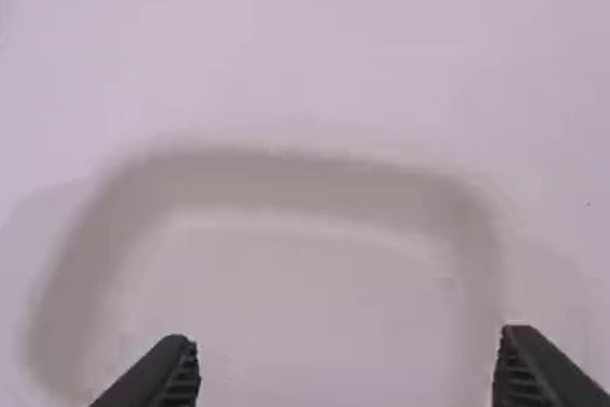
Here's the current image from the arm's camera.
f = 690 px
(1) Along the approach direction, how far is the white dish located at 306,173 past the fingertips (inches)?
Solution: about 8.3 in
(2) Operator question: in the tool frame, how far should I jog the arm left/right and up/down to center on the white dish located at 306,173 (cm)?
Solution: 2.0 cm to the left and 9.3 cm down
